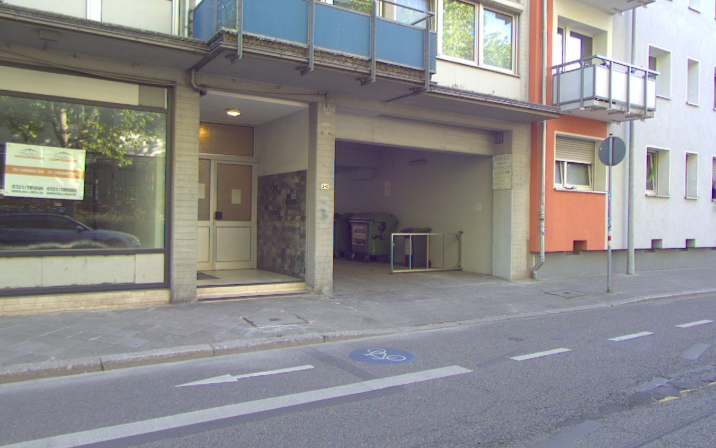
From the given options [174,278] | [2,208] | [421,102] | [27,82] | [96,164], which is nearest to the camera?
[27,82]

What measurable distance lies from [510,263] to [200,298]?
7.44 meters

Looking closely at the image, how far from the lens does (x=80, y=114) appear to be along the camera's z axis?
27.5 ft

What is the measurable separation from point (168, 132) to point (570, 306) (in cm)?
745

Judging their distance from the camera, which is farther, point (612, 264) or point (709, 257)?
point (709, 257)

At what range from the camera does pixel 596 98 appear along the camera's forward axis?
39.8ft

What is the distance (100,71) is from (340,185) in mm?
11661

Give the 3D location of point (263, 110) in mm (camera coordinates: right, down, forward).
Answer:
(-1894, -2188, 10298)

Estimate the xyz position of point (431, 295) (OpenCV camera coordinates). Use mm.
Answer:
(1301, 1235, 9583)

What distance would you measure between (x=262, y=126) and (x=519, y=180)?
20.2 ft

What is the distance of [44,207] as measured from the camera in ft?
61.6

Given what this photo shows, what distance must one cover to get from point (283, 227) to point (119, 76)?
4.11 metres

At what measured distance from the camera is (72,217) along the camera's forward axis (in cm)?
1934

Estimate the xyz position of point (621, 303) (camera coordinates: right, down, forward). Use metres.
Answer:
(4.80, 1.39, 10.04)

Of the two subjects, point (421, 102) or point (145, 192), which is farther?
point (421, 102)

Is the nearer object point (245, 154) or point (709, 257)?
point (245, 154)

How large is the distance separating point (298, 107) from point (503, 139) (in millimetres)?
5336

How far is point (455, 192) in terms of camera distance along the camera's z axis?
1403cm

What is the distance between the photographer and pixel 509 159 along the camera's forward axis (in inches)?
490

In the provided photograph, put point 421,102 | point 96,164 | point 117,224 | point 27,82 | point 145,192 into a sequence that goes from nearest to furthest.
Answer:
point 27,82 < point 145,192 < point 421,102 < point 117,224 < point 96,164

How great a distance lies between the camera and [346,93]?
9.75 meters

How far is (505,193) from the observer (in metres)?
12.5

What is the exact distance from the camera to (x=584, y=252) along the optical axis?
46.6 feet
